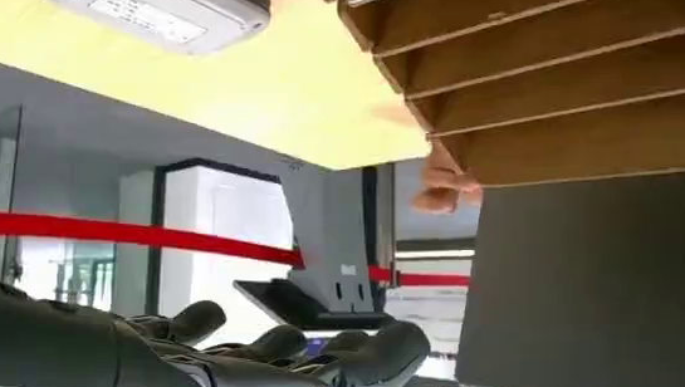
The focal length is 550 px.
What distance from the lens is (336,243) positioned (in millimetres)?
1634

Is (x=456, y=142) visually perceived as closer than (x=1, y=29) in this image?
Yes

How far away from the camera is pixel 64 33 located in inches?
16.09

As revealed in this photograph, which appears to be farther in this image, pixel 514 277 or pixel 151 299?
pixel 151 299

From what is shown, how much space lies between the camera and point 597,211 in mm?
296

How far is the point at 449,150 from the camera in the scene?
25.4cm

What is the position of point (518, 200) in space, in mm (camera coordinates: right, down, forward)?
(102, 4, 330)

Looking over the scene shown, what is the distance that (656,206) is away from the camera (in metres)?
0.280

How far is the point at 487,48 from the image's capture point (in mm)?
216

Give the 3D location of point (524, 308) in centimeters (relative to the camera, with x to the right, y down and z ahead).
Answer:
(9.6, 6.2, 29.9)

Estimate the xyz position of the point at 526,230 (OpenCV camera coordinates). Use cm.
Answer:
(10.2, 2.1, 31.8)

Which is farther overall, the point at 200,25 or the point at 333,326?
the point at 333,326

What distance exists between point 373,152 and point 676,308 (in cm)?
49.8

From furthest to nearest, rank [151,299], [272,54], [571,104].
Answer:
[151,299]
[272,54]
[571,104]

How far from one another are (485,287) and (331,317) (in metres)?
1.241

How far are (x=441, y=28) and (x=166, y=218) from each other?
388.2 cm

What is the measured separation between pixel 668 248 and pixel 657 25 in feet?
0.426

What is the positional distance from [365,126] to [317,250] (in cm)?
103.3

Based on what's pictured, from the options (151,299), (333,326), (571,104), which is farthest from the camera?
(151,299)

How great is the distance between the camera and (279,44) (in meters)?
0.425

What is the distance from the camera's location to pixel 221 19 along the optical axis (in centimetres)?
34.8

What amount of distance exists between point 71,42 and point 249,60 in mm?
145

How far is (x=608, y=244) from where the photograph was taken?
0.939 feet
